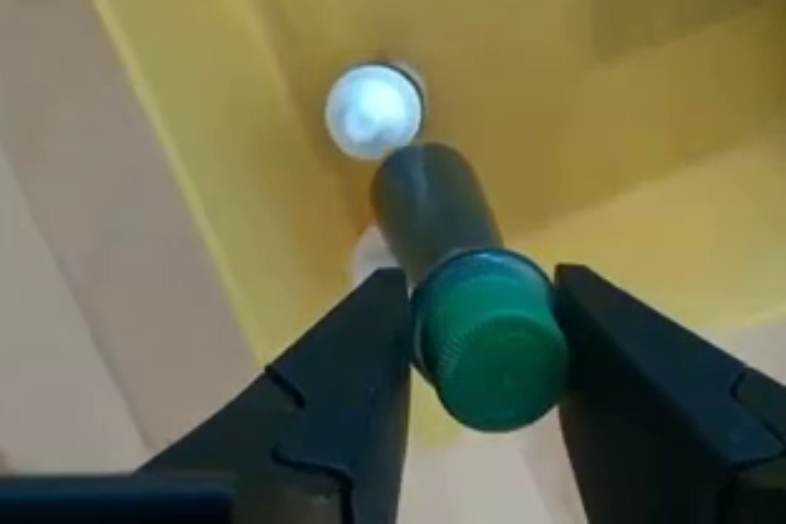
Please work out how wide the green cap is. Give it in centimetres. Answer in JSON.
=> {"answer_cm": 1.5}
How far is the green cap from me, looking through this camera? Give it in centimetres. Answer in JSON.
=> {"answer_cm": 9.1}
